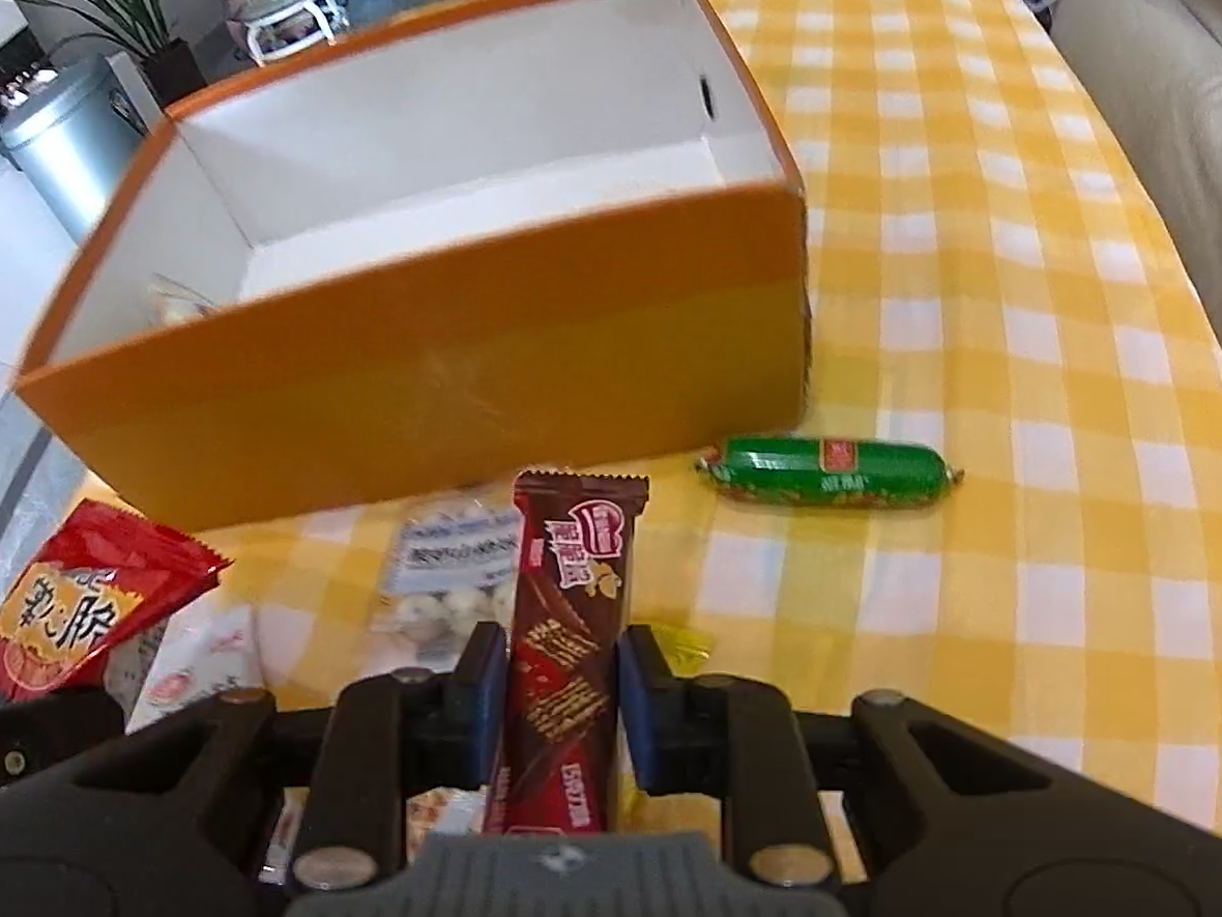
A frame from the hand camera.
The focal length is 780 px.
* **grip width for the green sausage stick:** 2.3 centimetres
